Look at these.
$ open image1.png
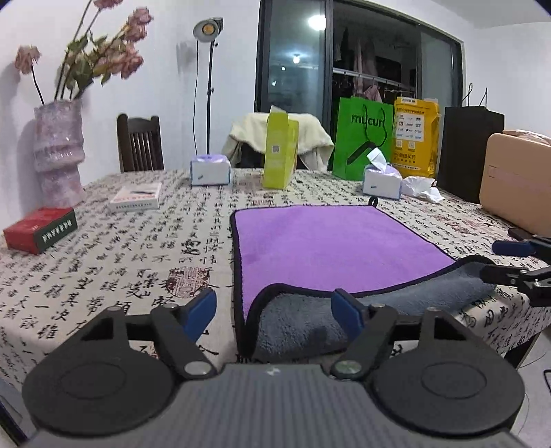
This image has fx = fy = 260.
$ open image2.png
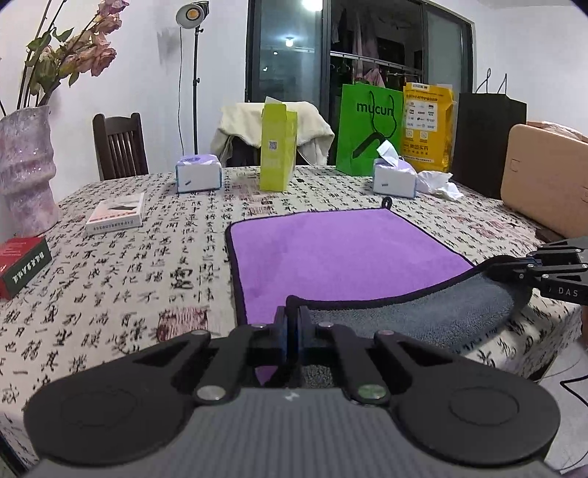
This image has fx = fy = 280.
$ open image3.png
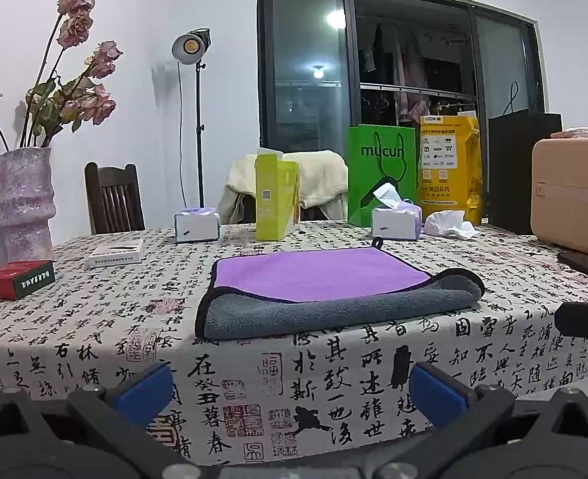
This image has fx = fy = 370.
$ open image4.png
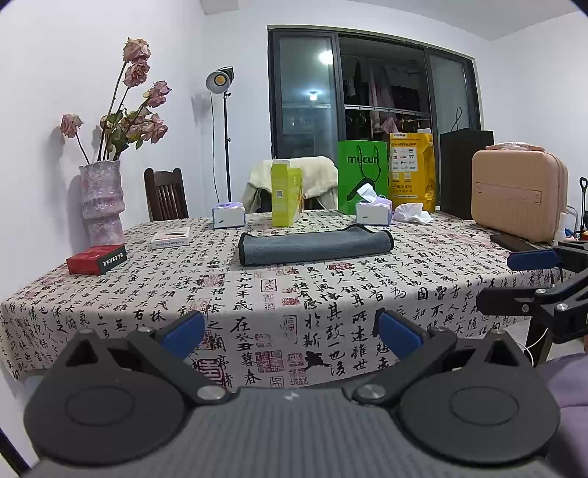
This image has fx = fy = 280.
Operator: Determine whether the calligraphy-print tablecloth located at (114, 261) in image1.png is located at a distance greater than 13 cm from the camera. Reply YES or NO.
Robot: YES
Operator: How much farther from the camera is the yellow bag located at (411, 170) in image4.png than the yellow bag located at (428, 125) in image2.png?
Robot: 22.4 cm
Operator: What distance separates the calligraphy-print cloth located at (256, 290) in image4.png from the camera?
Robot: 38.6 cm
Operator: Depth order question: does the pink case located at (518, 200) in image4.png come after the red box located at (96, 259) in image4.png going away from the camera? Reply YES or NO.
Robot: YES
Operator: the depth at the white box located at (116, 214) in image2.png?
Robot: 38.4 cm
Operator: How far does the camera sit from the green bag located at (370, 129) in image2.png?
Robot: 71.7 cm
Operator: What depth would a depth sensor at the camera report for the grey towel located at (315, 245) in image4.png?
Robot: 50.2 cm
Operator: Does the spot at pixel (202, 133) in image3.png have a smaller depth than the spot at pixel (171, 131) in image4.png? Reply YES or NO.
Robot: NO
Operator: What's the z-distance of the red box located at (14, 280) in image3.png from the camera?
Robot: 41.9 cm
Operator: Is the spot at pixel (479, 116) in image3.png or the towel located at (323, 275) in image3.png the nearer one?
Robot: the towel located at (323, 275) in image3.png
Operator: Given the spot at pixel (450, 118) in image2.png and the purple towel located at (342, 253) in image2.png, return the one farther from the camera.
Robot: the spot at pixel (450, 118) in image2.png
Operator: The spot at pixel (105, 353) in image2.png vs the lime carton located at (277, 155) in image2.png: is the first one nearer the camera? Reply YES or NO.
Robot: YES
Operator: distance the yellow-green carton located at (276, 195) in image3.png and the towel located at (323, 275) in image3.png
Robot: 32.4 cm
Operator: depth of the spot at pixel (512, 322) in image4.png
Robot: 38.1 cm
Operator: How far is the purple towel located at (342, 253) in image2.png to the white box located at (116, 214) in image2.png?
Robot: 36.0 cm
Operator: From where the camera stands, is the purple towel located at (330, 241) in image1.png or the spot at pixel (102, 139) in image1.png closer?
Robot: the purple towel located at (330, 241) in image1.png
